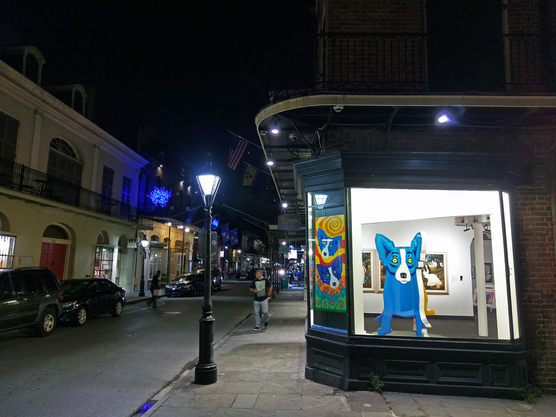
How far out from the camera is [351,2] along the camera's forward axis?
696cm

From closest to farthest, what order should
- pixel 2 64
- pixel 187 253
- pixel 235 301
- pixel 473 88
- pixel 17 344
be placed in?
pixel 473 88, pixel 17 344, pixel 2 64, pixel 235 301, pixel 187 253

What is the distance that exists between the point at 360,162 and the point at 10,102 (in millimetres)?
16228

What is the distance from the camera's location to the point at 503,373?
560cm

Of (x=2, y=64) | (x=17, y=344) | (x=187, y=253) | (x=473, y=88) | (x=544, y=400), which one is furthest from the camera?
(x=187, y=253)

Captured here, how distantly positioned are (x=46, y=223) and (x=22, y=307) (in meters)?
9.59

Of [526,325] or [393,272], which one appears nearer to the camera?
[526,325]

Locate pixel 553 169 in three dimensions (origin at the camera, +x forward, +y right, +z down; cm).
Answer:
(627, 467, -66)

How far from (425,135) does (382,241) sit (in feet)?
7.13

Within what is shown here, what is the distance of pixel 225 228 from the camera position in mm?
32781

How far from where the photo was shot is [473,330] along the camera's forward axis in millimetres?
8070

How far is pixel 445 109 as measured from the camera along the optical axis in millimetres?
5879

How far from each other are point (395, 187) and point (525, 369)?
134 inches

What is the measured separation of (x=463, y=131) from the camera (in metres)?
6.56

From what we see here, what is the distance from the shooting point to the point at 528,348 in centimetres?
588

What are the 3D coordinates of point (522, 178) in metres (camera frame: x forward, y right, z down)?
(6.24, 4.13, -0.51)

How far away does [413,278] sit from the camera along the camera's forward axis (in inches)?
278

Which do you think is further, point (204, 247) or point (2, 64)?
point (2, 64)

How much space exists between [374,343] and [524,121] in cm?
454

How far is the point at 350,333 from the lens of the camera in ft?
19.4

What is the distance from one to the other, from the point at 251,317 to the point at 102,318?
5.55m

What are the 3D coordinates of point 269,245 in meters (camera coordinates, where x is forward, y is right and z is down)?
(29.62, -0.68, 2.93)

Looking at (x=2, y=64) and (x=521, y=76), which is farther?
(x=2, y=64)
